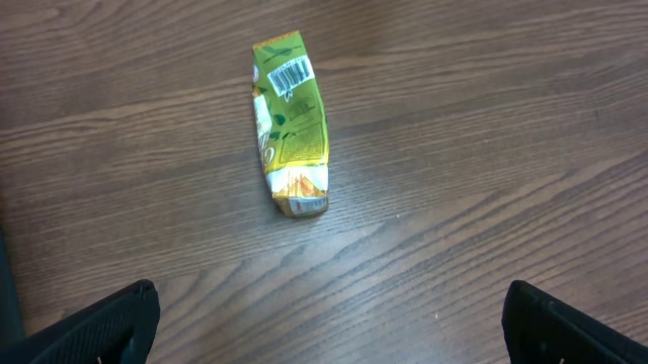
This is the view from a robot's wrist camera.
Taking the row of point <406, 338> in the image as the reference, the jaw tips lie above it.
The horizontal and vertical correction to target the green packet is 2.6 centimeters left and 1.7 centimeters up.
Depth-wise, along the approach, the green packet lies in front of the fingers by 16.8 centimeters.
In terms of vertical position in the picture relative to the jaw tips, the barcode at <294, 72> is further up.
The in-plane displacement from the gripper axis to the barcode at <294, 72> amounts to 2.2 centimeters left and 3.9 centimeters up.
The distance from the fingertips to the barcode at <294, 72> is 18.5 centimeters.
